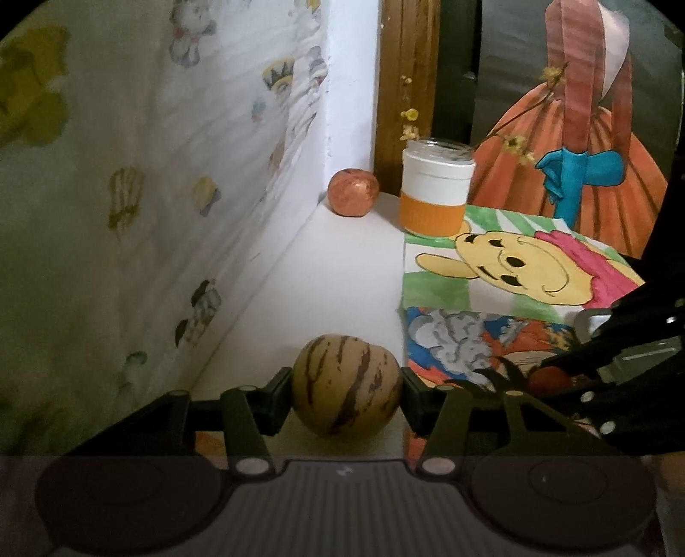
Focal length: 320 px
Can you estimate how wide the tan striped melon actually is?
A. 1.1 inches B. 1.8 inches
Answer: B
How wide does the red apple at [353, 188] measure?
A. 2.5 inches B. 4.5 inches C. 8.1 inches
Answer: A
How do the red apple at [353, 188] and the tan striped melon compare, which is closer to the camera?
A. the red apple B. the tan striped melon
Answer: B
